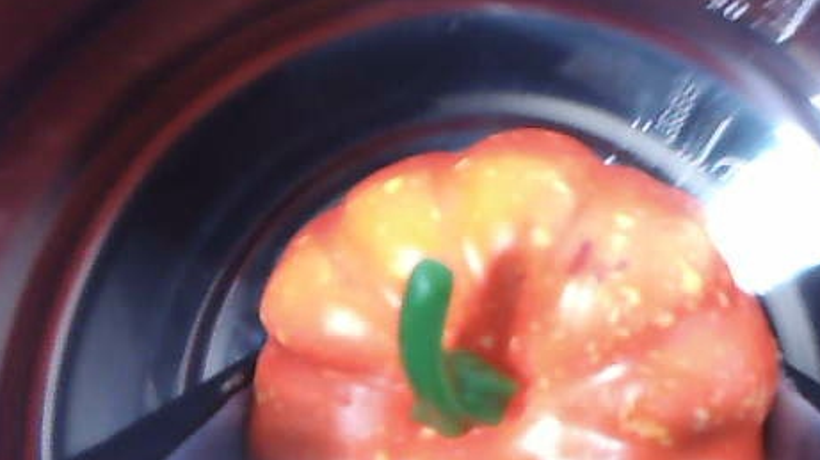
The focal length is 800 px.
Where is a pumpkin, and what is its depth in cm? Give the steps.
Pixel: (534, 400)
Opposite edges: (255, 388), (774, 388)
Span in the image = 774 - 255 = 519 px
True span: about 7.6 cm
Depth = focal length * true span / span in the image = 800 * 7.6 / 519 = 11.7 cm
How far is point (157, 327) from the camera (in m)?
0.17
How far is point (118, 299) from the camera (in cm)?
16.4
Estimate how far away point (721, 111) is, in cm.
17.1
